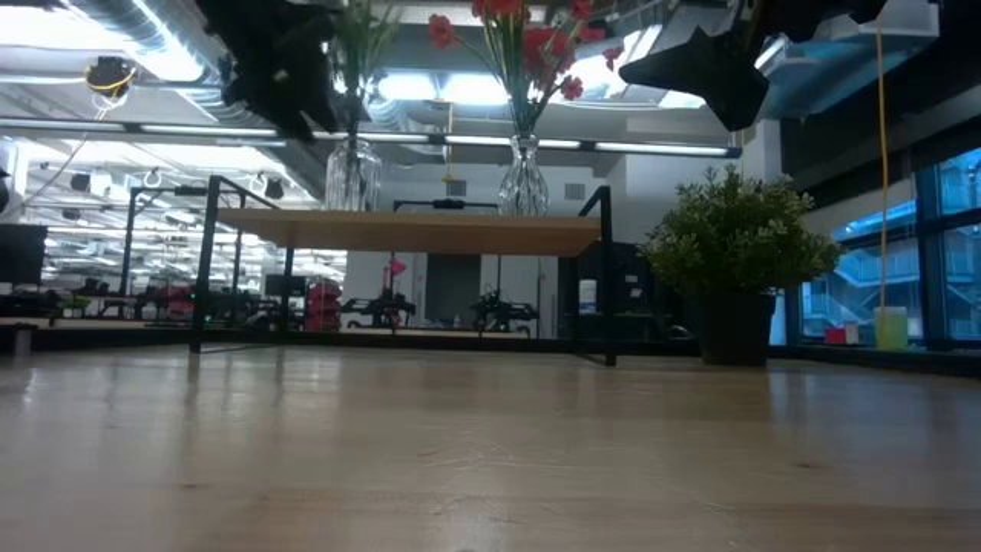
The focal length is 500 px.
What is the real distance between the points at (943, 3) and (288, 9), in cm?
53.6
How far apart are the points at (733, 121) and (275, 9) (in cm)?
44.3
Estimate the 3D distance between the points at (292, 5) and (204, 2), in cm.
8.1
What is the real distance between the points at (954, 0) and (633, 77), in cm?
19.8
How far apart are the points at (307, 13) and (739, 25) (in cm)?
42.4
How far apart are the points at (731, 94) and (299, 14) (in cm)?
43.3
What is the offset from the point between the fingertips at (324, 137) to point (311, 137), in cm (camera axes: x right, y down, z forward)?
-1.9, -0.4, 1.5
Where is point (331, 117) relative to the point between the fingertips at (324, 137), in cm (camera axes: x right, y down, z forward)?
1.7, -1.4, -2.7
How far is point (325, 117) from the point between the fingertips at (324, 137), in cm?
3.7
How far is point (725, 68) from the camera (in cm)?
31.3
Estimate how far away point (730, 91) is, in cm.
31.3
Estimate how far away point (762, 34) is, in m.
0.31
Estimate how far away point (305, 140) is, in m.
0.57
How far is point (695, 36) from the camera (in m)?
0.33
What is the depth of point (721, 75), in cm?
30.9
